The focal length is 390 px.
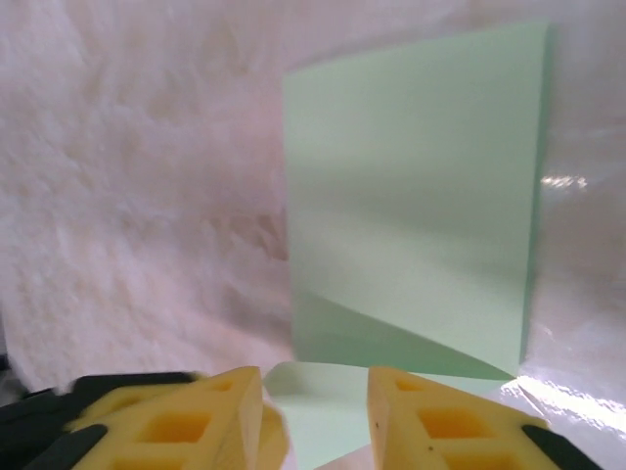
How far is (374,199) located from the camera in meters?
0.144

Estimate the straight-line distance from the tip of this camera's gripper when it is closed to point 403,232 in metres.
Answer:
0.068

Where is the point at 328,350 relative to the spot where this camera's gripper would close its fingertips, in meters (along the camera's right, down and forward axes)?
(0.006, 0.014, 0.077)

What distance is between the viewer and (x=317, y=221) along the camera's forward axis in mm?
162

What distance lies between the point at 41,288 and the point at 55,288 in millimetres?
40

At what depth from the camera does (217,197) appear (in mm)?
197

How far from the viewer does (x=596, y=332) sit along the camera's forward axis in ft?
0.357

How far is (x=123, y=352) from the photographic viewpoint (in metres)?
0.297

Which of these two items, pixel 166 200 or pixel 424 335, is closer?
pixel 424 335

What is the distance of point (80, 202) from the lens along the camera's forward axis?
0.973ft

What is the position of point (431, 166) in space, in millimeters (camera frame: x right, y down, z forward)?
(40, -24, 129)

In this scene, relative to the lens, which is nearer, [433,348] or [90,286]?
[433,348]

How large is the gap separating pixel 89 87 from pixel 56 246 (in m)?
0.159

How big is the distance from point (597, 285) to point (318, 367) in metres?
0.113

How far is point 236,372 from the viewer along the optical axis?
85 mm

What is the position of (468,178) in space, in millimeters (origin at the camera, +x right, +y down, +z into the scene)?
(50, -19, 123)

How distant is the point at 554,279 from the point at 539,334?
0.059ft

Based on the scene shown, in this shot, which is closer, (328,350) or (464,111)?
(464,111)

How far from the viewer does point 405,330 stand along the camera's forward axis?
146 millimetres

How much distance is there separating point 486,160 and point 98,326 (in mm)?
322

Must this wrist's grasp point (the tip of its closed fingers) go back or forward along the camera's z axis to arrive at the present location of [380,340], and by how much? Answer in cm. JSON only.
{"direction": "forward", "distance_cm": 6.0}

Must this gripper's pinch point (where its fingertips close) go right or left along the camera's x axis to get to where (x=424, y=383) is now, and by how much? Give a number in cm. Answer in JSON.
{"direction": "right", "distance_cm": 2.2}

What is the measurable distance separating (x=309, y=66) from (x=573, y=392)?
0.144m

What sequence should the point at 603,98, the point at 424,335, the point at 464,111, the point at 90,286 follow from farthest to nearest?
the point at 90,286 > the point at 424,335 > the point at 464,111 > the point at 603,98

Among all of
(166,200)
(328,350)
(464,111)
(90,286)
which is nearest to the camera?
(464,111)

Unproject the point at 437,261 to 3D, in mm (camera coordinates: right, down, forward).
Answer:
(43, 8, 134)

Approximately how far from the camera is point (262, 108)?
0.556ft
